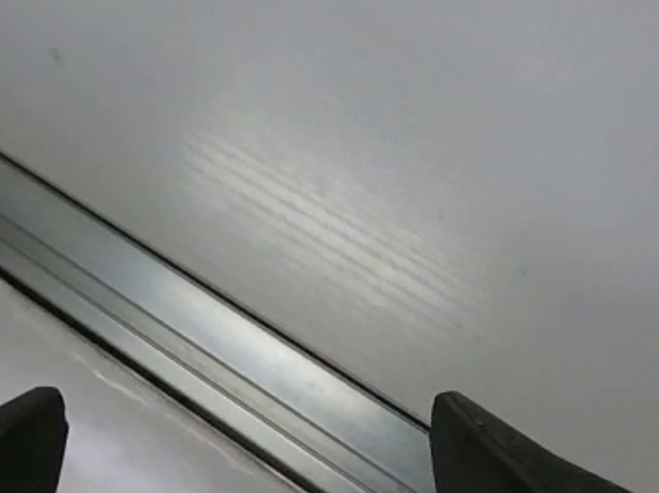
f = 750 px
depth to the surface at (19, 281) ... 11.3 inches
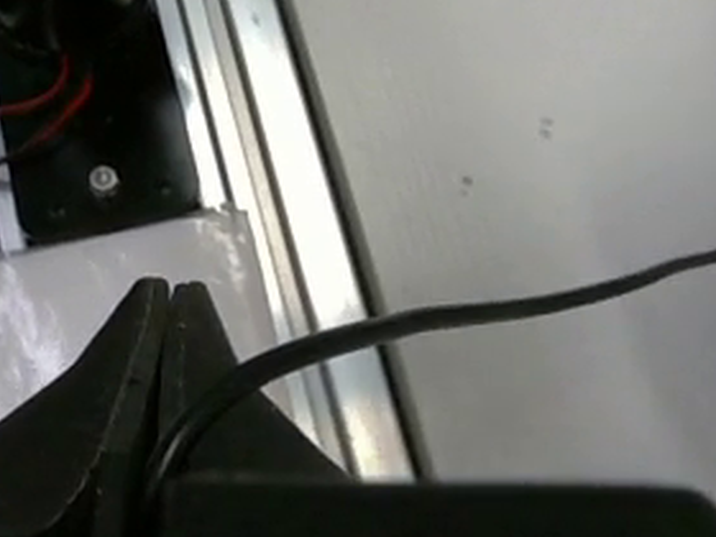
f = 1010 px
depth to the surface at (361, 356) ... 14.8 inches
